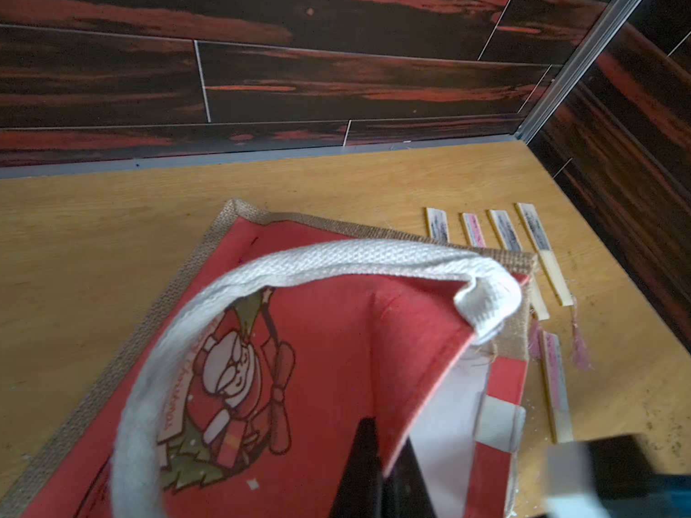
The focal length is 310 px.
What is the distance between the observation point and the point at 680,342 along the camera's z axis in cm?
53.8

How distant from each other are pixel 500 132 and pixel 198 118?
64.8 centimetres

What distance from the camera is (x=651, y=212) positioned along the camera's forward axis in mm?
541

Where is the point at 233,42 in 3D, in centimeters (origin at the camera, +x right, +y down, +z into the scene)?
(-13.1, -24.2, 38.4)

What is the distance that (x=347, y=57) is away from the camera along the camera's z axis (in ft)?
1.442

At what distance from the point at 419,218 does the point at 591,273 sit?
357 mm

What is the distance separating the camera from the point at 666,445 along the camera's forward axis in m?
0.406

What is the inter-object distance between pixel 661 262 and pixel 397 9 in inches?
25.69

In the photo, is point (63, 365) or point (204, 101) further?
point (204, 101)

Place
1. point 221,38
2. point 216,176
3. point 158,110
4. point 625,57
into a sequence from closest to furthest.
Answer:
1. point 221,38
2. point 158,110
3. point 216,176
4. point 625,57

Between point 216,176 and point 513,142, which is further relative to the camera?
point 513,142

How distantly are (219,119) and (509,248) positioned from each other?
0.504m

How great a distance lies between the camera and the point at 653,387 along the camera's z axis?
450mm

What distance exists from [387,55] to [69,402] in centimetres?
53.9

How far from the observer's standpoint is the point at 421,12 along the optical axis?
1.373 feet

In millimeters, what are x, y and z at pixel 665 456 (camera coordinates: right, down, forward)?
(467, 270, 397)

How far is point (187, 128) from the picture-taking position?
0.456 meters

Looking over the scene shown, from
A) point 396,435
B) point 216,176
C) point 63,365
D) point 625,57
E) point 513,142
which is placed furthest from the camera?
point 513,142

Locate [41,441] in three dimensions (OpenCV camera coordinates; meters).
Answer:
(-0.262, 0.149, 0.296)

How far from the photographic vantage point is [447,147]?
636 millimetres

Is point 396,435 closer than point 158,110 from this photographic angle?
Yes

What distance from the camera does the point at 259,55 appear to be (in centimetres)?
40.3

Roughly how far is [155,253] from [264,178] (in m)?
0.178
